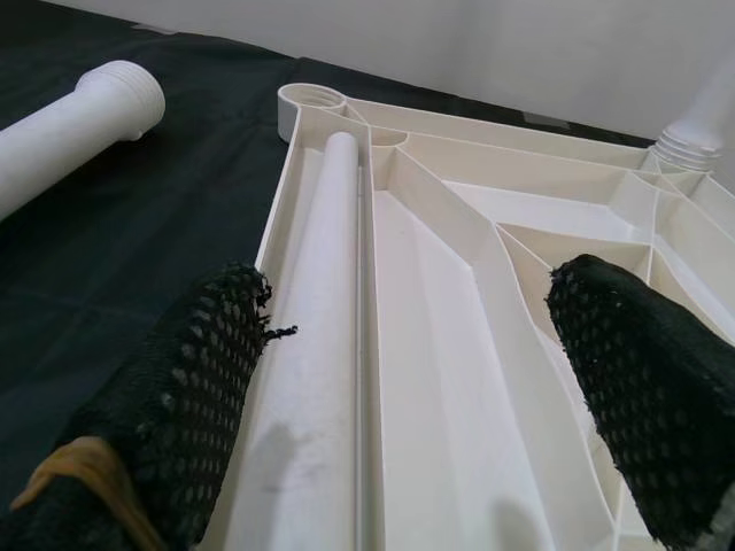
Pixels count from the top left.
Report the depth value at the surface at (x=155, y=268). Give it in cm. Roughly 22.5 centimeters.
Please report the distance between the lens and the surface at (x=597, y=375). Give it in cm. Roughly 8.2 centimeters.
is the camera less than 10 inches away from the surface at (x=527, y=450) Yes.
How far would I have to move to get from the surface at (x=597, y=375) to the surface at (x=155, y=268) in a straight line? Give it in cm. Roughly 20.3 centimeters.
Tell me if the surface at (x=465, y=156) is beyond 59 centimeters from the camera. No.
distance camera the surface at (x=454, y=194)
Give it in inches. Roughly 10.8 inches.
